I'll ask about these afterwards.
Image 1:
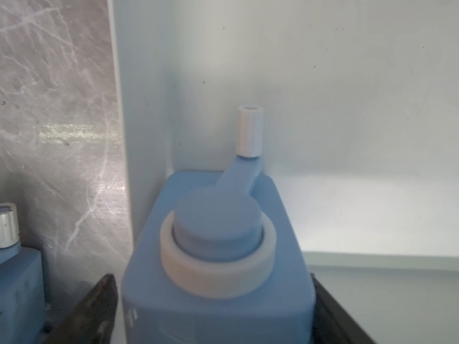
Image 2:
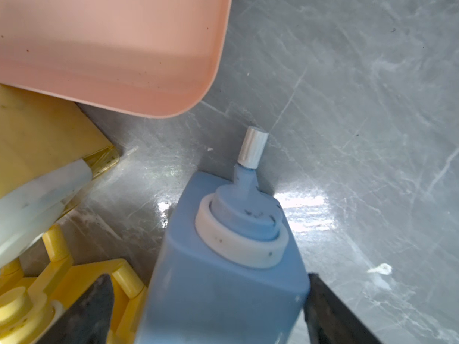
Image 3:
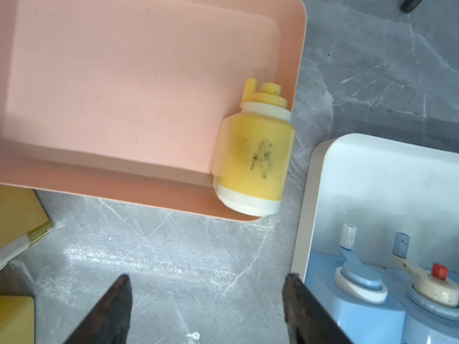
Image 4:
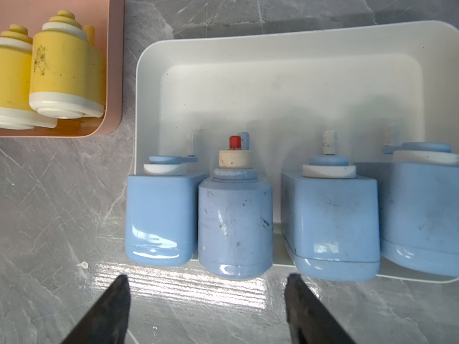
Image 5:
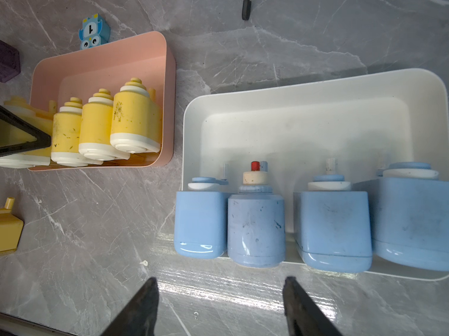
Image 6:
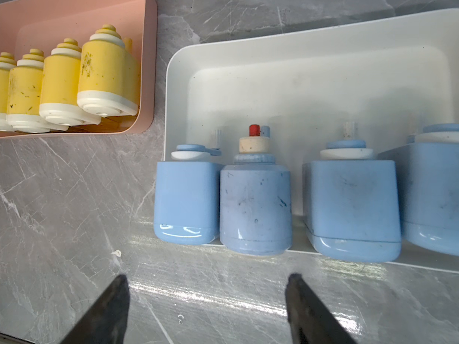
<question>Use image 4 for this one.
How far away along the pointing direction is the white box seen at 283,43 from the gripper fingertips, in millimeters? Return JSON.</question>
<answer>{"estimate_mm": 179}</answer>
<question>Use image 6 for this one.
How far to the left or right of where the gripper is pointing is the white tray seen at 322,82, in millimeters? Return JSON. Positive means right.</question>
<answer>{"right_mm": 115}</answer>
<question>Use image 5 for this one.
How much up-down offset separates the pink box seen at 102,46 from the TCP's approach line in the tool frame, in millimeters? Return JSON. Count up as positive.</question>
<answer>{"up_mm": 115}</answer>
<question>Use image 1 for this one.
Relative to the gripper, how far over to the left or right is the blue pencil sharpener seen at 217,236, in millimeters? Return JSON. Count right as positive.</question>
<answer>{"right_mm": 2}</answer>
